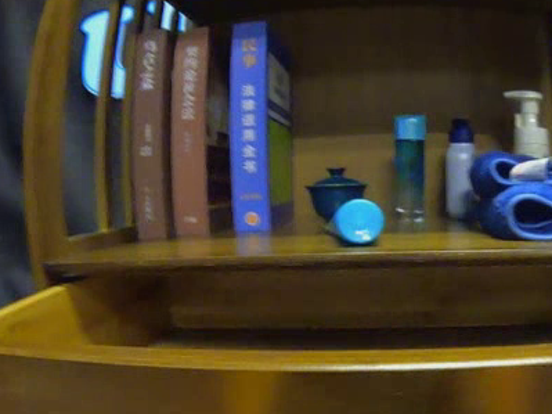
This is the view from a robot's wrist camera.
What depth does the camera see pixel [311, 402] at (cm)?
Around 11.9 centimetres.

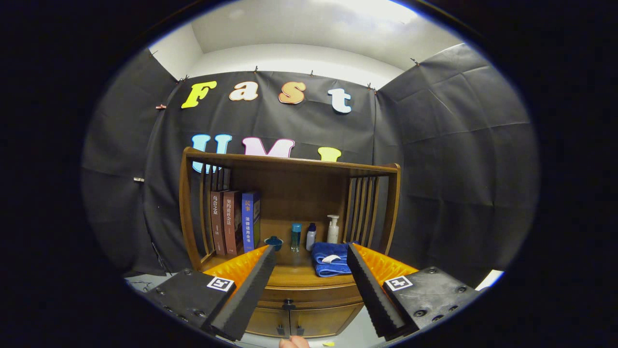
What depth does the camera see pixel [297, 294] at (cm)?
Around 31.5 centimetres.

